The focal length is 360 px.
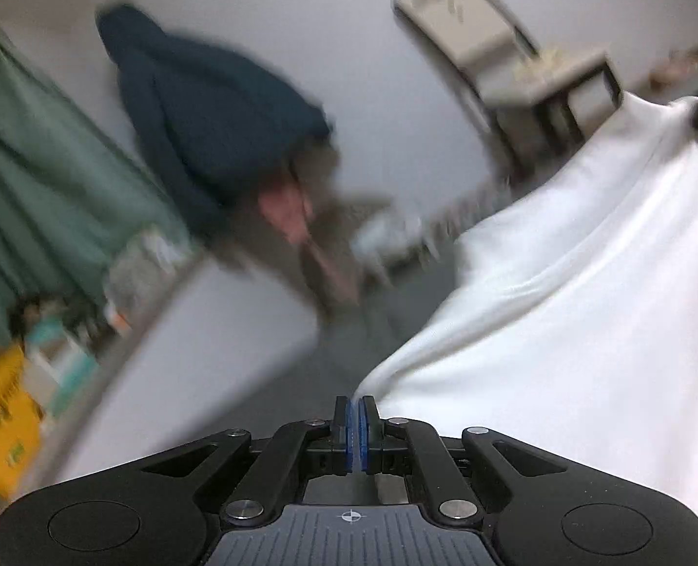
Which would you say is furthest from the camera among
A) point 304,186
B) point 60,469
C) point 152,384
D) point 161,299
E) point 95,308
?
point 304,186

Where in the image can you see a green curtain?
(34, 174)

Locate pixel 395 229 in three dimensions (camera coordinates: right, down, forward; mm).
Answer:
(148, -172, 1152)

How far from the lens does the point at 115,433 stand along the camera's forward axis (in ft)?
1.728

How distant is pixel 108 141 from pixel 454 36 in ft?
4.232

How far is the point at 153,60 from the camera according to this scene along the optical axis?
3.067ft

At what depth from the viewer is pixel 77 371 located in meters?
0.735

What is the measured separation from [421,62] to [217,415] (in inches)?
55.76

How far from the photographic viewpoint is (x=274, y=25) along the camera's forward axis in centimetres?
117.6

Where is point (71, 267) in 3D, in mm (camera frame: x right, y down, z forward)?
(-974, -81, 1011)

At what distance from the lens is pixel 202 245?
1.082 metres

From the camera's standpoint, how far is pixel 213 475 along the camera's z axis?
0.068m

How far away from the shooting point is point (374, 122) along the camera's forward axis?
1348 millimetres

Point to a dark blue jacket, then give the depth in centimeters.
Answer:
(214, 111), 96.2 centimeters

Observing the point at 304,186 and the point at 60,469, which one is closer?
the point at 60,469

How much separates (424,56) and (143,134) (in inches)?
41.31

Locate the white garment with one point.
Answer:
(571, 350)

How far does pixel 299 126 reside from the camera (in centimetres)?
107.6

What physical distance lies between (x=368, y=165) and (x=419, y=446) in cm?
143.6

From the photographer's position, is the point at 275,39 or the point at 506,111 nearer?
the point at 506,111
